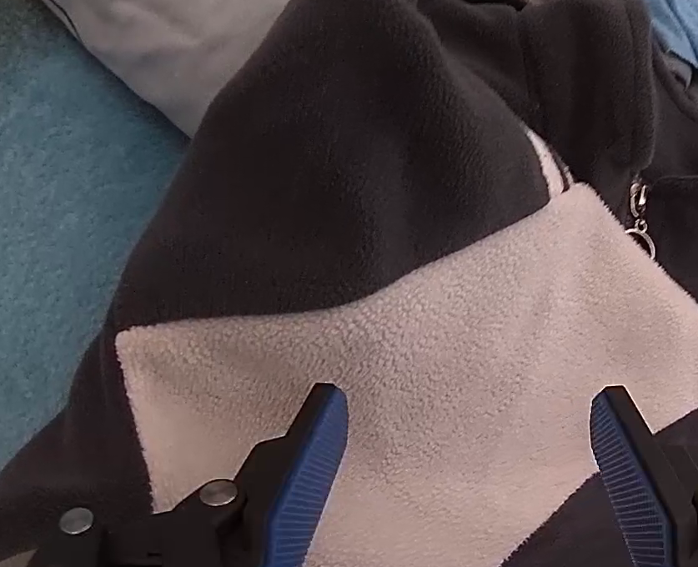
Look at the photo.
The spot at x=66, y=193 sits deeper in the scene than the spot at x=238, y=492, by 7.8 cm.
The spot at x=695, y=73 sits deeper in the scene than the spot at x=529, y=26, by 5.2 cm.
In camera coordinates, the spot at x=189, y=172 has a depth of 13.0 cm.
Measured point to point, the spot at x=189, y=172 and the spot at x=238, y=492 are 8.5 cm apart.
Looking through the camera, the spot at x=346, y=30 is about 11.5 cm away.
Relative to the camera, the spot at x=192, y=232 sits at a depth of 12.7 cm.
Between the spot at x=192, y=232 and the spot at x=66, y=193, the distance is 6.8 cm.
